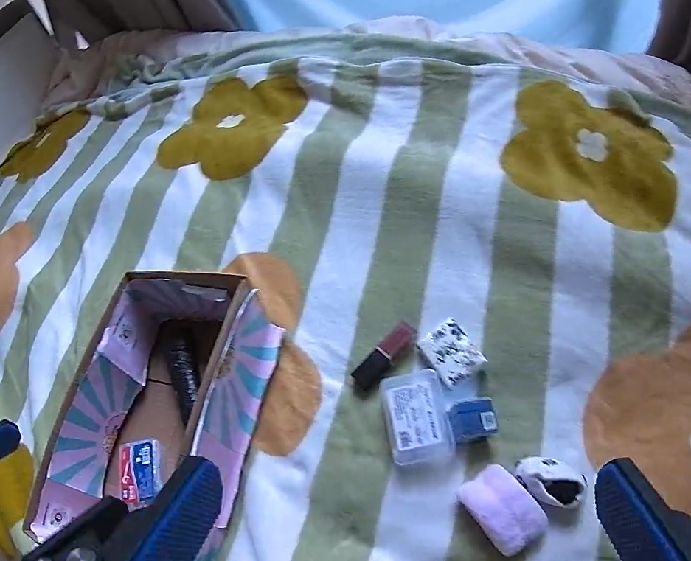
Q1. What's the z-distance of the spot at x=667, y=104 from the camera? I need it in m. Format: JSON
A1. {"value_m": 0.510}

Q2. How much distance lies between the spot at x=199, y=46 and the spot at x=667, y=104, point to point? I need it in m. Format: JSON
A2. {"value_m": 0.873}

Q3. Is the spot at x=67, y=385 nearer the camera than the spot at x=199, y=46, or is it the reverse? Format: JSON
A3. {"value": "spot at x=67, y=385"}

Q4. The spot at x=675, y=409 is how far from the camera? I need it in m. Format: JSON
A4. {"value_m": 0.340}

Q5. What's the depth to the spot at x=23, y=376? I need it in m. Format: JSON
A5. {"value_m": 0.526}

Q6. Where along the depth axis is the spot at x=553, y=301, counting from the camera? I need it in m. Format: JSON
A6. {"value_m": 0.426}

